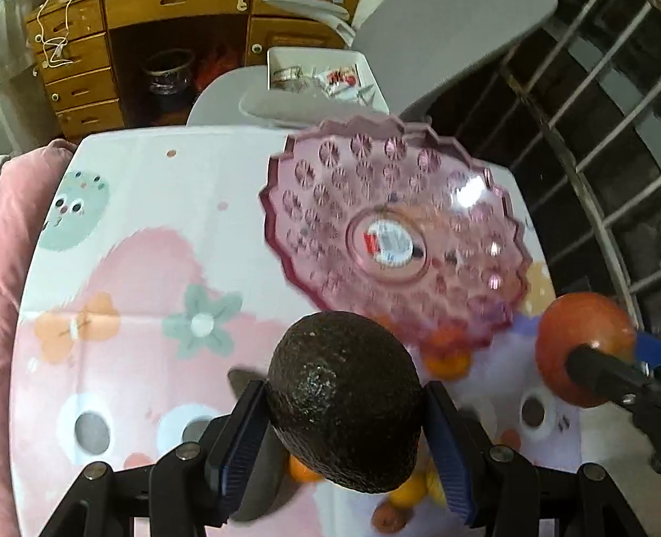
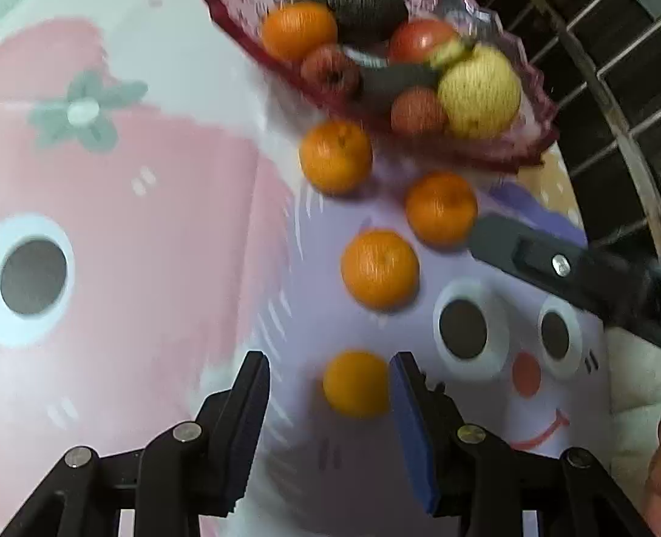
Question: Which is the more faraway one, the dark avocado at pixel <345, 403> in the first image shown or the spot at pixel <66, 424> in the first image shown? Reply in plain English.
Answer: It would be the spot at pixel <66, 424> in the first image shown.

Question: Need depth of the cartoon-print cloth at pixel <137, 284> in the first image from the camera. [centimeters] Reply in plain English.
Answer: Close to 28.5 centimeters.

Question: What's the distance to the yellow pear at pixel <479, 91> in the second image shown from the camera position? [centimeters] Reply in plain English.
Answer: Estimated at 17.7 centimeters.

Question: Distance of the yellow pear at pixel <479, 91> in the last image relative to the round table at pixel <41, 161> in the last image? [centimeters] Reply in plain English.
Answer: Best guess: 24.8 centimeters.

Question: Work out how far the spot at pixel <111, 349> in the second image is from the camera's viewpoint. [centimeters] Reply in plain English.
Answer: Depth: 14.7 centimeters.

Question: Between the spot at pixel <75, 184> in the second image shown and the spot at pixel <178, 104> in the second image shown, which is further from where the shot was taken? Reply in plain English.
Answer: The spot at pixel <178, 104> in the second image shown sits farther back.

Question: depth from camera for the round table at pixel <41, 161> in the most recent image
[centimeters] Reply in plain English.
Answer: About 15.8 centimeters.

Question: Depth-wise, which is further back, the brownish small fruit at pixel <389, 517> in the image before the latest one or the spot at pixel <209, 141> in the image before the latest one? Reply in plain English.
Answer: It's the spot at pixel <209, 141> in the image before the latest one.

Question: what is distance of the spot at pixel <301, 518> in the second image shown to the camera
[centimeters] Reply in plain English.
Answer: About 15.2 centimeters from the camera.

